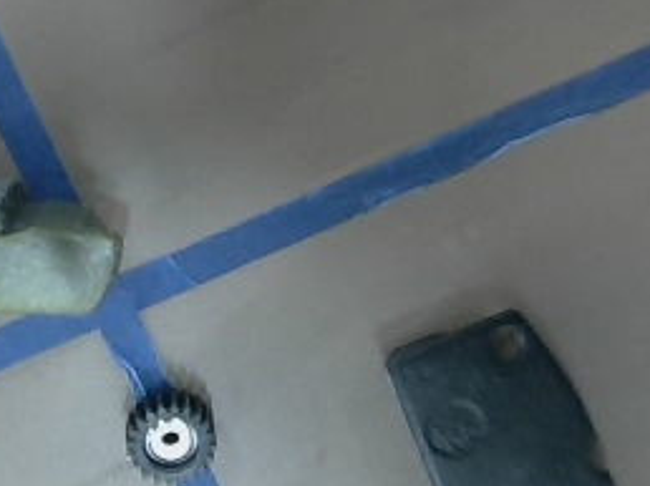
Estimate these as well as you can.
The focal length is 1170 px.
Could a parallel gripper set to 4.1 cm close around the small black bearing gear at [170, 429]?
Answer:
Yes
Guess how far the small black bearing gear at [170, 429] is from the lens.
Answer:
29.0 cm
